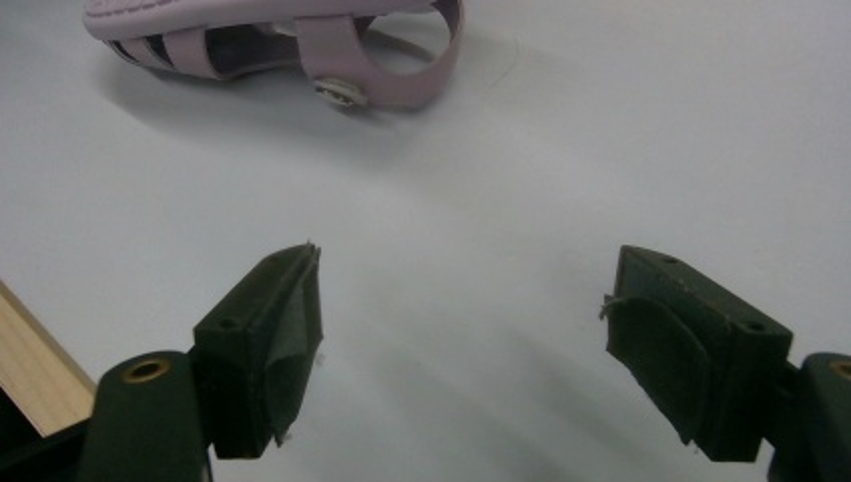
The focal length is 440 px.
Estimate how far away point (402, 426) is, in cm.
11.9
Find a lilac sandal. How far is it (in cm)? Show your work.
Location: (235, 45)
Edges: (117, 53), (456, 53)
Size in the image = 456 − 117 = 339 px
Actual size ≈ 14.3 cm
Depth = focal length × actual size / size in the image = 440 × 14.3 / 339 = 18.6 cm
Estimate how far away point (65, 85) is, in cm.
20.2
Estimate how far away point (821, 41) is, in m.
0.215
